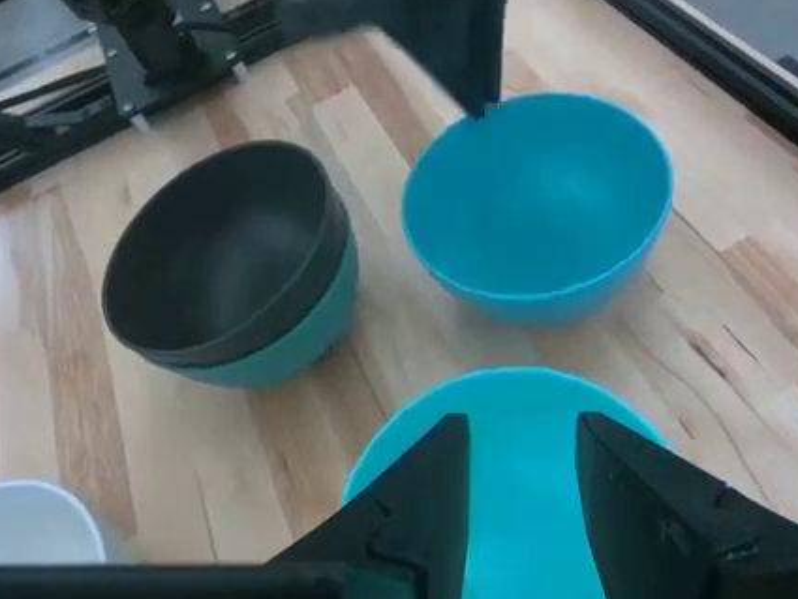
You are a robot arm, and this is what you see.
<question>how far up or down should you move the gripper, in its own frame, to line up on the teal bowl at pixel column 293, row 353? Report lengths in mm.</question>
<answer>77 millimeters down</answer>
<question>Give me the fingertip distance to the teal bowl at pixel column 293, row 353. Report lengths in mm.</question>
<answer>255 millimeters</answer>
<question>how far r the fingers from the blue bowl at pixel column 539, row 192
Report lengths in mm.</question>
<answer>318 millimeters</answer>
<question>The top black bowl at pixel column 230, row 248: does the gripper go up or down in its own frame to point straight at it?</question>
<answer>down</answer>
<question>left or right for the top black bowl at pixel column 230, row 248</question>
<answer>left</answer>
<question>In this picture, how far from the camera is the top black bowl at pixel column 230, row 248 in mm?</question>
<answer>411 millimeters</answer>
